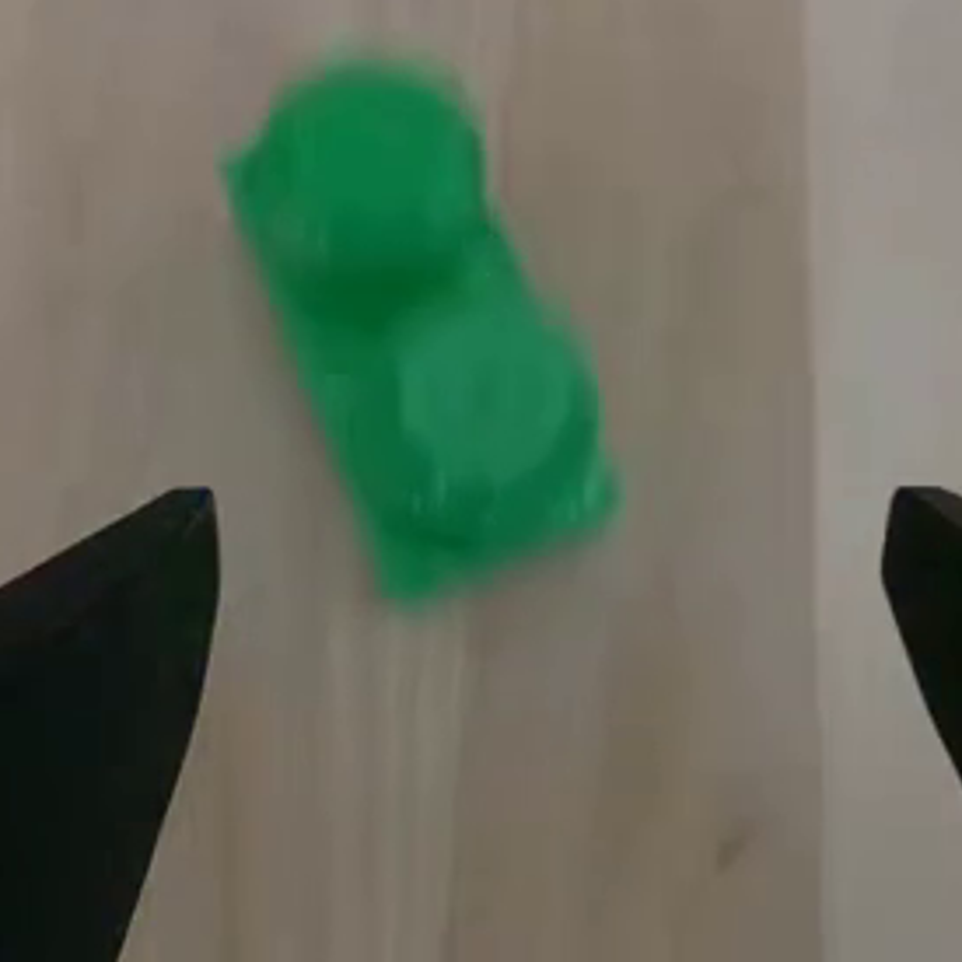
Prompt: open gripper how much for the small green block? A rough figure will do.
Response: roughly 3 cm

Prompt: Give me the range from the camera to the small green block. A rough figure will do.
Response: Somewhere near 12 cm.

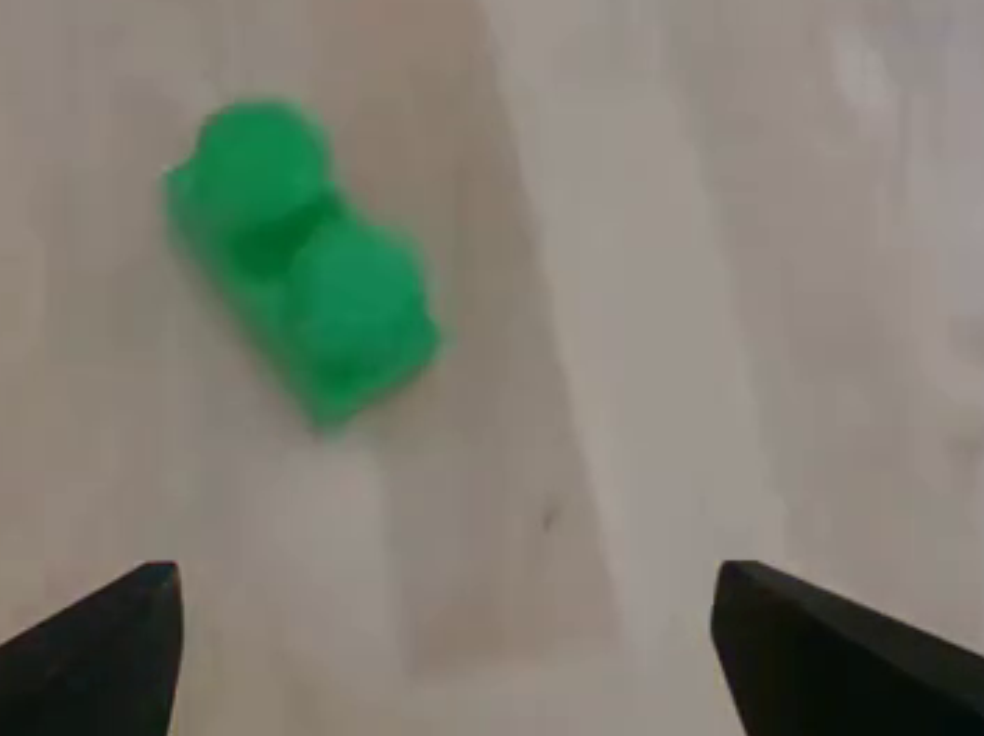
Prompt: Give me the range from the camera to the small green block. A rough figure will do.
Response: Somewhere near 17 cm.

